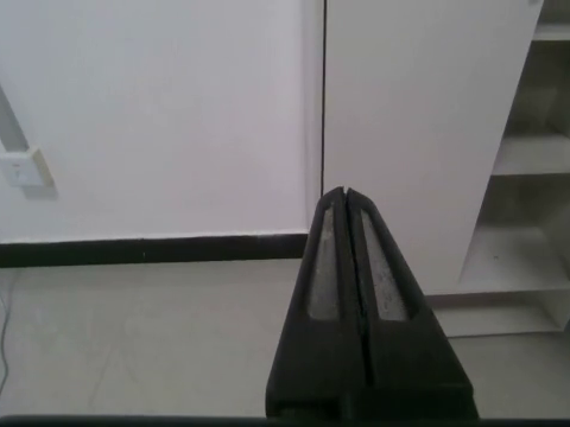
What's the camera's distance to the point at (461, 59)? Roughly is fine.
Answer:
Around 0.42 metres
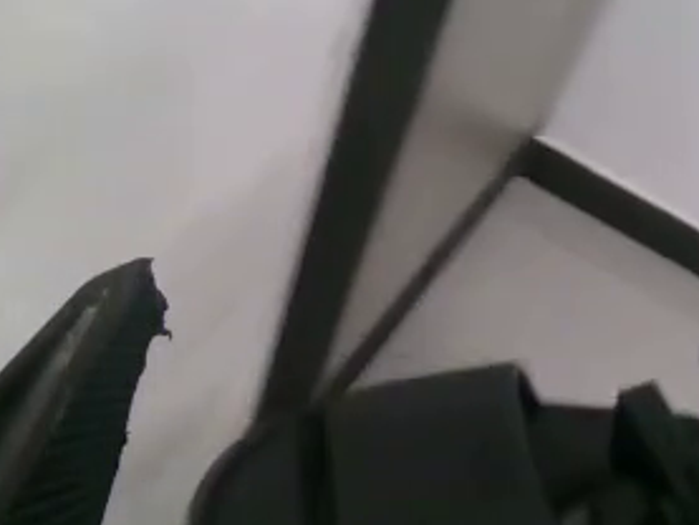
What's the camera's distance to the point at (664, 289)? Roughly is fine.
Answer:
Around 1.34 metres
